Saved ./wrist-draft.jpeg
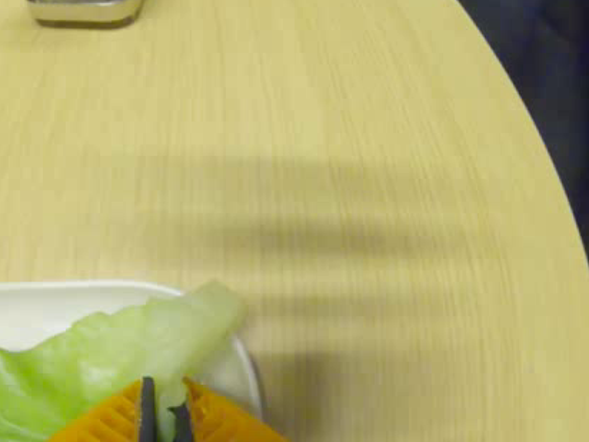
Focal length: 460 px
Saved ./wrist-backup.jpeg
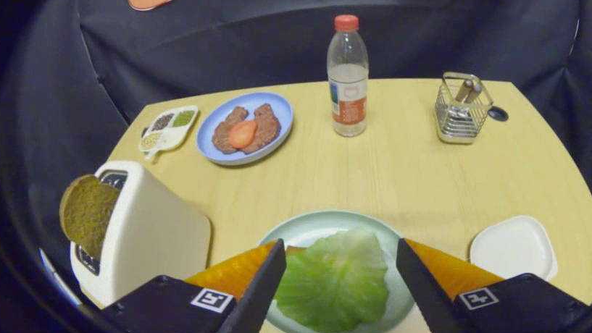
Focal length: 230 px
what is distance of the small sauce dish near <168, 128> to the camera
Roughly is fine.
20 in
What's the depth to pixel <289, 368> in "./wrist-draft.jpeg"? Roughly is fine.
7 in
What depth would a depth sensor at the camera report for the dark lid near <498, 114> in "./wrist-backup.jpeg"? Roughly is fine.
14 in
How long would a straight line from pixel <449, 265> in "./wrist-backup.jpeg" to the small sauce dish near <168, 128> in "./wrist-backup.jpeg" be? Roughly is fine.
24 in
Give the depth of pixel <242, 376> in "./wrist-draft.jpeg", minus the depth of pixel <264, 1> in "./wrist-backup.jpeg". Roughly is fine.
-12 in
